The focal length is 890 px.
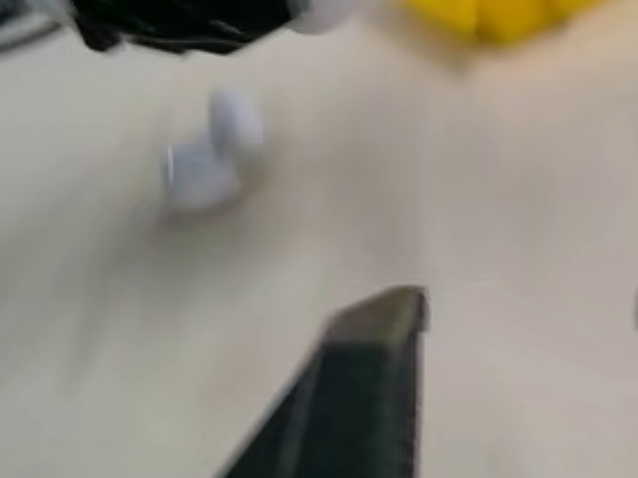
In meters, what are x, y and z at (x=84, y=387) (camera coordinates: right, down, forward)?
(-0.087, 0.056, 0.350)

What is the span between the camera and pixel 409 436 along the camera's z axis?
0.075 meters

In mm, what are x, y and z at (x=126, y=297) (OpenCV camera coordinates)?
(-79, 24, 386)

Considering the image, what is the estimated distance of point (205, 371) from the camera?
0.329m

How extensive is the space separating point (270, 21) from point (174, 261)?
0.643 ft

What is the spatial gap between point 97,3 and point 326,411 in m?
0.187

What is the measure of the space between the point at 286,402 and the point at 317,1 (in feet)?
0.525

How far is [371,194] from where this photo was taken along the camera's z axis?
1.234ft

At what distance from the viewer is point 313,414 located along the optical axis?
0.233 feet

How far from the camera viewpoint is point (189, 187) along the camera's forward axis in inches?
15.43

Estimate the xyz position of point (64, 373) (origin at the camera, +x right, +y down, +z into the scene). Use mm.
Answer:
(-97, 52, 361)

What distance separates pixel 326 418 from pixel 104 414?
0.279 m

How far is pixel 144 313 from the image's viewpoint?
1.223 feet

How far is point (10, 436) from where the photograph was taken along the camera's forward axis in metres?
0.343

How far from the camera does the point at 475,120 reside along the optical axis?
39.1 centimetres

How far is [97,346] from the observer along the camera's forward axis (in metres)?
0.367
